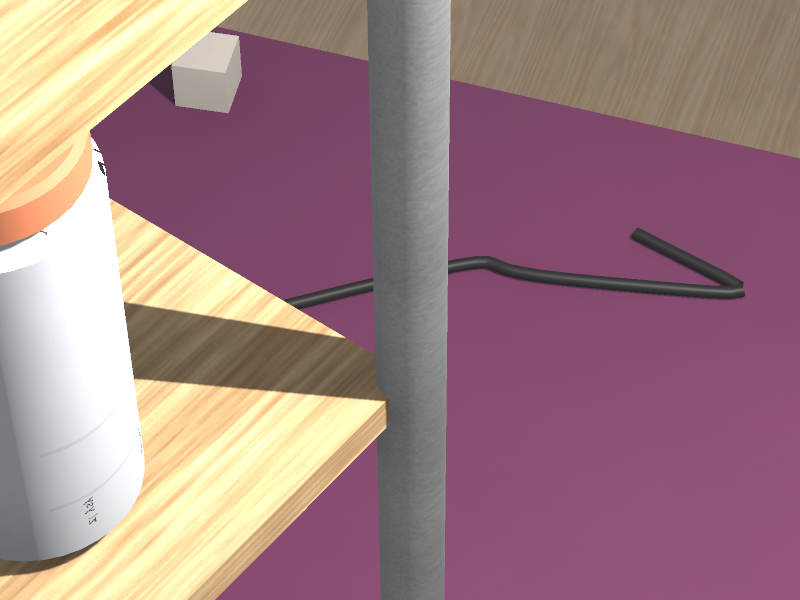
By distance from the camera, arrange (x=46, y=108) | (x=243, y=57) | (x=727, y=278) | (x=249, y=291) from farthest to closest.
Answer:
1. (x=243, y=57)
2. (x=727, y=278)
3. (x=249, y=291)
4. (x=46, y=108)

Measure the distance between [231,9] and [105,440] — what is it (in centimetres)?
15.5

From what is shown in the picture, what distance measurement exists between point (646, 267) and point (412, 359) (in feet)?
1.184

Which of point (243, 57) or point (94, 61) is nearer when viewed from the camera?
point (94, 61)

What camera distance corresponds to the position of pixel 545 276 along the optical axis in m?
1.063

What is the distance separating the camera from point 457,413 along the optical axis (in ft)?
3.345

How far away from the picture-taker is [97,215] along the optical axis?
62.6 centimetres

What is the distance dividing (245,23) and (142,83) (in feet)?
6.323

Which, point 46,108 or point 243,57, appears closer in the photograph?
point 46,108

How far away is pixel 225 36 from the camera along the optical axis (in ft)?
3.723

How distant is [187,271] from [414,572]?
12.3 cm

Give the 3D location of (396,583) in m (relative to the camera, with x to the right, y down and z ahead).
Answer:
(-0.001, 0.092, 0.814)

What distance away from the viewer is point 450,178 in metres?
1.109

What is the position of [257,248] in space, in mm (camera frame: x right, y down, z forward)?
(-62, -22, 1081)

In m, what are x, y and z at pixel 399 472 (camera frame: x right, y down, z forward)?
(0.000, 0.053, 0.769)

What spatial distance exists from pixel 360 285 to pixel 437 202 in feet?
1.241

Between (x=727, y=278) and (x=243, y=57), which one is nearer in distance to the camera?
(x=727, y=278)

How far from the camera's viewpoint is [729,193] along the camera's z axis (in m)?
1.101

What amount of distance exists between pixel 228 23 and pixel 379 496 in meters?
1.719

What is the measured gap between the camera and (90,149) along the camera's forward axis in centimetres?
62.1

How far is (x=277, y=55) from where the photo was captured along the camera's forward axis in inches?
45.78

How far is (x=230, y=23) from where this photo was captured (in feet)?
8.096

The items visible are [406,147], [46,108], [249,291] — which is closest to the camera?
[46,108]
